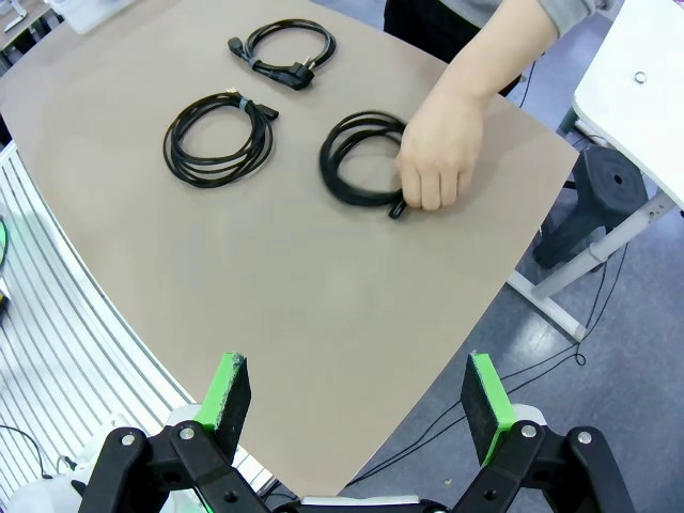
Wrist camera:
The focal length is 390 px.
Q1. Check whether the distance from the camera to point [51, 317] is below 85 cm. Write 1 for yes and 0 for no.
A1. 1

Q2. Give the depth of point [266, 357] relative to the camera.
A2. about 39.8 cm

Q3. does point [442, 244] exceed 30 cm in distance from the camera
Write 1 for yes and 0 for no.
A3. 1

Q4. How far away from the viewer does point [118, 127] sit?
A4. about 51.9 cm

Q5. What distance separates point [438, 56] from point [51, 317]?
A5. about 89.0 cm

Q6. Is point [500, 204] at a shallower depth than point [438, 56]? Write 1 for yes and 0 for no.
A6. 1

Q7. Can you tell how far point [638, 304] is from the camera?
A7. about 130.4 cm

